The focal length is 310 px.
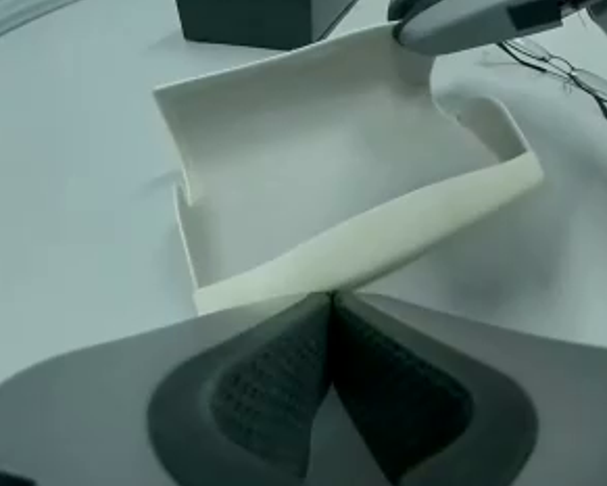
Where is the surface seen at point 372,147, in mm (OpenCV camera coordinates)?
(38, -52, 166)

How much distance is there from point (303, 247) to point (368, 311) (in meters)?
0.031

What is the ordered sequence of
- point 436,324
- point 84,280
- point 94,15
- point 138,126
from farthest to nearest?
point 94,15, point 138,126, point 84,280, point 436,324

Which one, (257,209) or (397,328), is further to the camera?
(257,209)

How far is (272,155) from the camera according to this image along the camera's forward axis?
0.547 feet

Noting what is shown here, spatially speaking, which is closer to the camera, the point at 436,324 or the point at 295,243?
the point at 436,324

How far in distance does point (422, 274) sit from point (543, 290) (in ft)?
0.173

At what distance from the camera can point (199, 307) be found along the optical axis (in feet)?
0.419

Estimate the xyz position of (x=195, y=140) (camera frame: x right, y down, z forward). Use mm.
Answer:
(-57, -51, 155)

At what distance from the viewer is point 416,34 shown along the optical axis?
119 mm

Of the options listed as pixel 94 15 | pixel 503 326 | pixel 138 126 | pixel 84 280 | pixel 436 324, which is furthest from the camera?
pixel 94 15

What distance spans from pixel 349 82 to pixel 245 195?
83 millimetres

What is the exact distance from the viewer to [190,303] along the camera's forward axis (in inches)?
5.16

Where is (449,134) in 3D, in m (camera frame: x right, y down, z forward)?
(0.087, -0.061, 0.168)

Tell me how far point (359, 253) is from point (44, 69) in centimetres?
39.6

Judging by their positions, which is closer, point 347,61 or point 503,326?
point 503,326

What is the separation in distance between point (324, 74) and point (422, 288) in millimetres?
113

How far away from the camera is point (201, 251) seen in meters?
0.138

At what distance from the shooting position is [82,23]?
1.146 ft

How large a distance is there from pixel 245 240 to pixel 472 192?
10.2cm

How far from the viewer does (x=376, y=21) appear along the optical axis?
27.4 centimetres

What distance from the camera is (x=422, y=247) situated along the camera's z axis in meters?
0.126

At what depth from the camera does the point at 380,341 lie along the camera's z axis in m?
0.093
